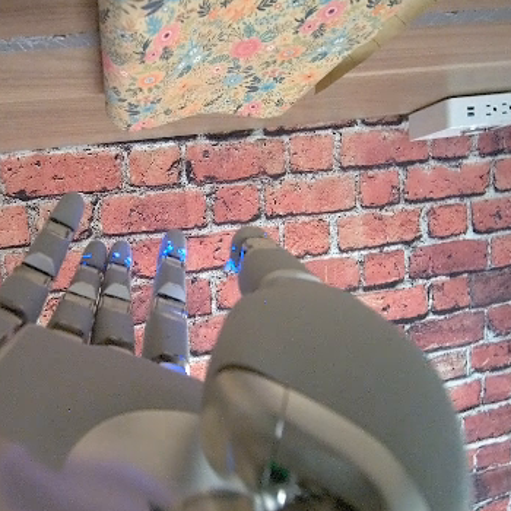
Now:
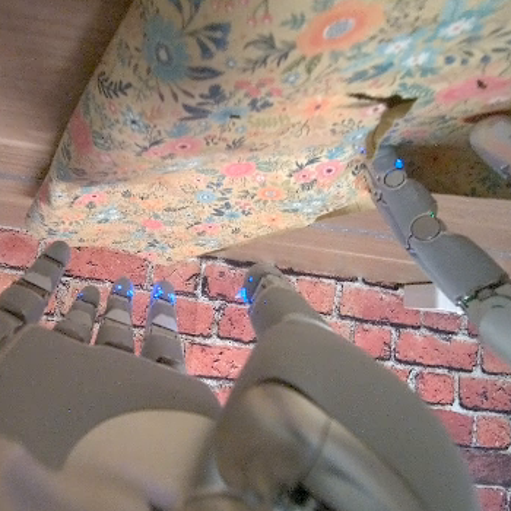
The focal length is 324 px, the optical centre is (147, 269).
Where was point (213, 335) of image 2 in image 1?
[209, 223]
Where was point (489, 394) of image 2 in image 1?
[503, 213]
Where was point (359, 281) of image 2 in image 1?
[359, 123]
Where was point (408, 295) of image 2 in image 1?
[413, 126]
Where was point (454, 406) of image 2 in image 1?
[468, 234]
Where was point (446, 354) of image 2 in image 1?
[456, 181]
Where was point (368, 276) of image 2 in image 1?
[368, 116]
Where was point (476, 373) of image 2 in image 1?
[489, 194]
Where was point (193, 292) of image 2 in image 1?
[178, 182]
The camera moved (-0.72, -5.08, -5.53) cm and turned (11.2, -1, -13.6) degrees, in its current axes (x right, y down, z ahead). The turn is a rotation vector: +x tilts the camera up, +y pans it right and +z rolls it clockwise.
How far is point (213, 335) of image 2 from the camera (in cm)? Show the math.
Same point in image 1: (209, 223)
Lens distortion: small, but non-square pixels can throw off triangulation
Depth ≈ 60.7 cm
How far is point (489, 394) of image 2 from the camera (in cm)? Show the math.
Same point in image 1: (503, 213)
Lens distortion: small, but non-square pixels can throw off triangulation
Depth ≈ 67.6 cm
